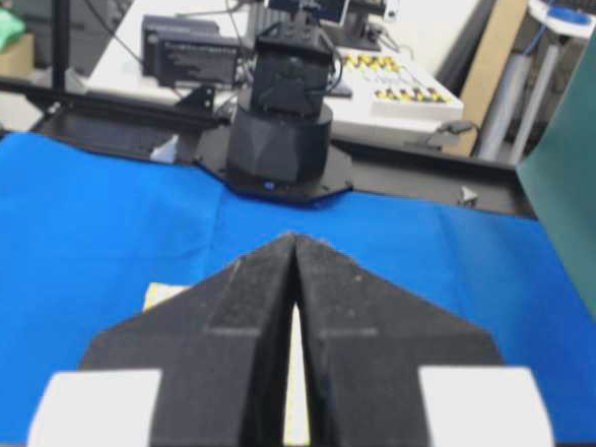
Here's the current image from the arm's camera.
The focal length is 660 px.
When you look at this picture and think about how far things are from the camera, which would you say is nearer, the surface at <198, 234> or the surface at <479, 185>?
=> surface at <198, 234>
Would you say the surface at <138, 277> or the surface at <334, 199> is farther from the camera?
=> surface at <334, 199>
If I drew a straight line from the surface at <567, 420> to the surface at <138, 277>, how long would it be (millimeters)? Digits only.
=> 388
